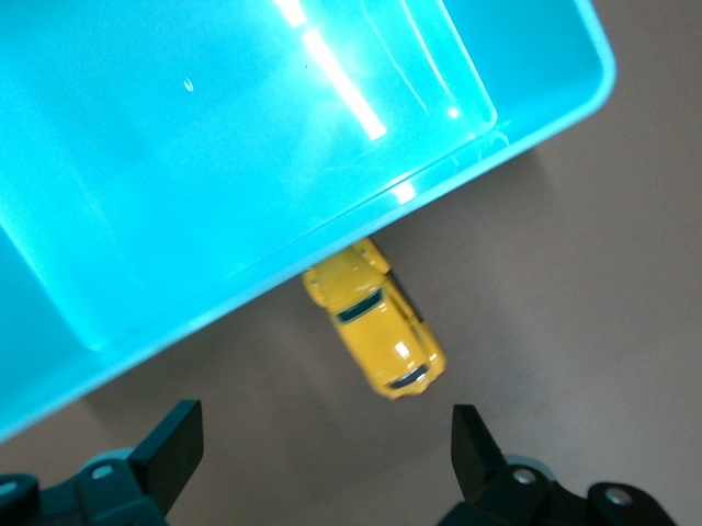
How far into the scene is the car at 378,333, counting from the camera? 0.239 m
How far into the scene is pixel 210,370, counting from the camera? 0.280 m
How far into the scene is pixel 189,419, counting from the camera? 0.138 m
